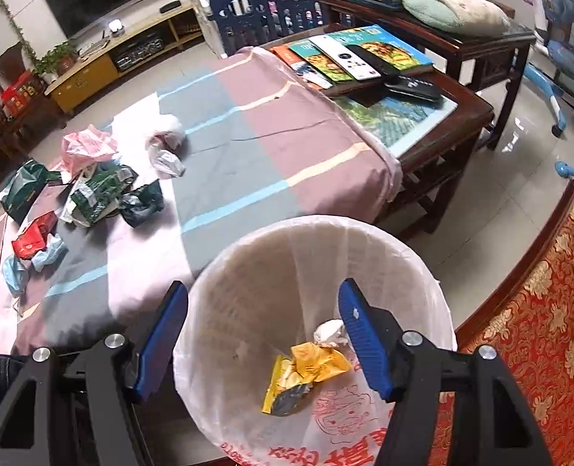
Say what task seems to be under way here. Clearing litter into a bin
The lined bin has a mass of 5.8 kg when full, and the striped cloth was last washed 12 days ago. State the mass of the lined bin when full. The lined bin has a mass of 5.8 kg when full.
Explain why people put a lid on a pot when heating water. A lid traps heat and steam, so the water boils faster and uses less energy.
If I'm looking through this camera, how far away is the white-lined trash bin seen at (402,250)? Around 277 mm
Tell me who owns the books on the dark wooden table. Can't tell from the photo
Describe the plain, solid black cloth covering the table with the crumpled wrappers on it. The cloth isn't plain black; it has stripes in muted pink, grey and light blue.
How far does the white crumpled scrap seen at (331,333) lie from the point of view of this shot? Around 388 mm
